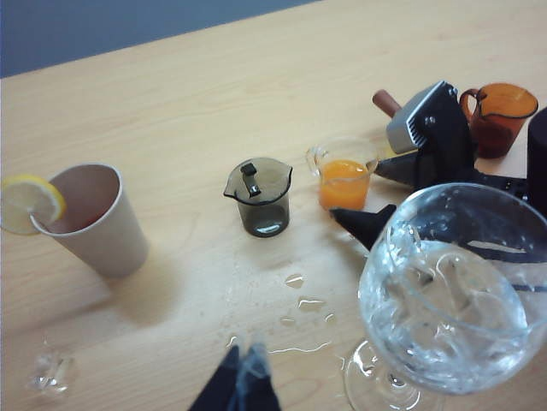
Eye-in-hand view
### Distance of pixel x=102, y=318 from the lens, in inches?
13.8 in

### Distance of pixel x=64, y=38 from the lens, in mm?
605 mm

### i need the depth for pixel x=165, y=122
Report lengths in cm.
51.4 cm

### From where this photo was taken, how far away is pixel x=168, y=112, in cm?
52.5 cm

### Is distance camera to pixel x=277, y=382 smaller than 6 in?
no

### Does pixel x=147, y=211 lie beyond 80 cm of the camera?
no

